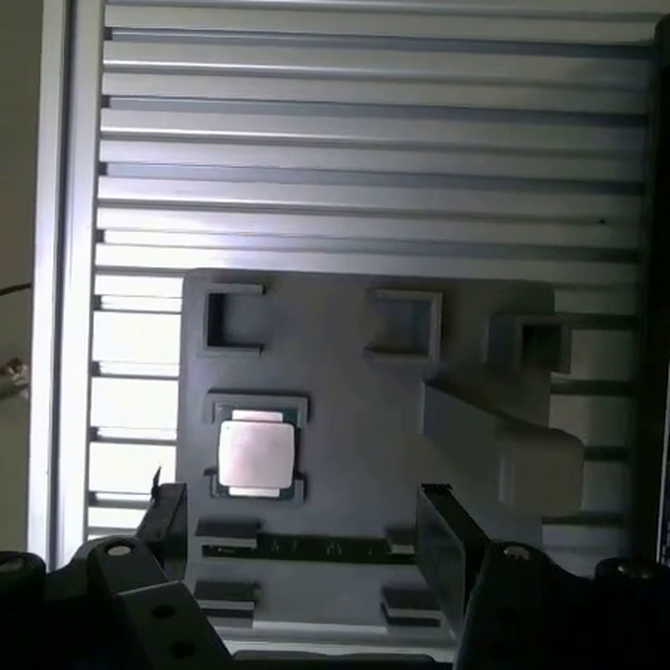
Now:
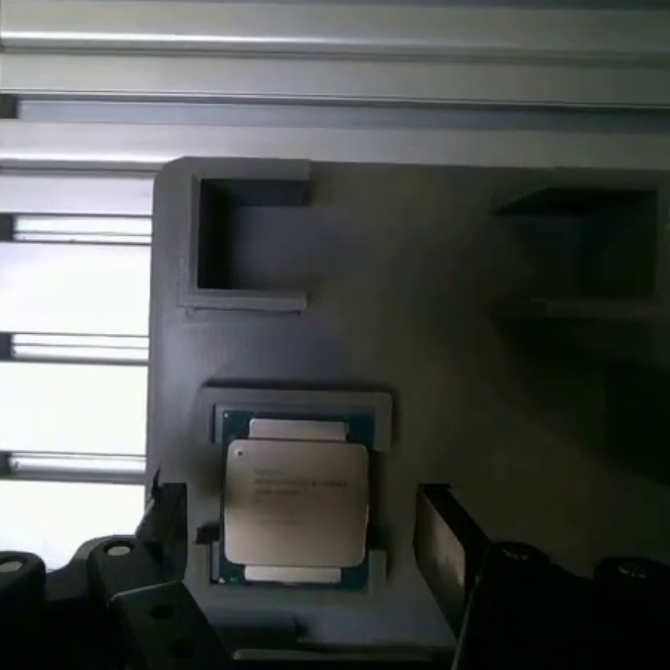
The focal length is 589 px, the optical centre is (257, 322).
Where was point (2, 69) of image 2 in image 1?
[98, 216]
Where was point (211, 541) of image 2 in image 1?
[212, 474]
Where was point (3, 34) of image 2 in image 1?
[99, 196]
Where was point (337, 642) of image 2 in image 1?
[280, 532]
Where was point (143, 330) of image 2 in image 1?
[176, 361]
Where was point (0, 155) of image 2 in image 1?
[97, 262]
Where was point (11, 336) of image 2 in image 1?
[101, 362]
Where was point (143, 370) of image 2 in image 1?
[175, 382]
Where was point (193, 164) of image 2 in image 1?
[205, 282]
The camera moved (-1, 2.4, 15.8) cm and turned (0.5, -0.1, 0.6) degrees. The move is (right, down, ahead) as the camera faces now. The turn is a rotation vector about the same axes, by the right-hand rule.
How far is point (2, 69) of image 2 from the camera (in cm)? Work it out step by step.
In image 1: (98, 216)
Lens distortion: small
Without the rotation = (98, 216) rotated by (-0.5, 0.1, -0.6) degrees = (98, 223)
Parallax in y = 223 - 69 = 154 px
Pixels from centre = 223 - 322 = -99 px
Depth = (focal length · move down - pixels from centre · move ahead) / parallax = (589 · 2.4 - (-99) · 15.8) / 154 = (1413.6 - (-1564.2)) / 154 = 2977.8 / 154 = 19.3 cm
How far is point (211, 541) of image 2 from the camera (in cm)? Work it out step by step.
In image 1: (212, 474)
Lens distortion: small
Without the rotation = (212, 474) rotated by (-0.5, 0.1, -0.6) degrees = (215, 480)
Parallax in y = 480 - 541 = -61 px
Pixels from centre = 480 - 322 = 158 px
Depth = (focal length · move down - pixels from centre · move ahead) / parallax = (589 · 2.4 - 158 · 15.8) / (-61) = (1413.6 - 2496.4) / (-61) = -1082.8 / (-61) = 17.8 cm
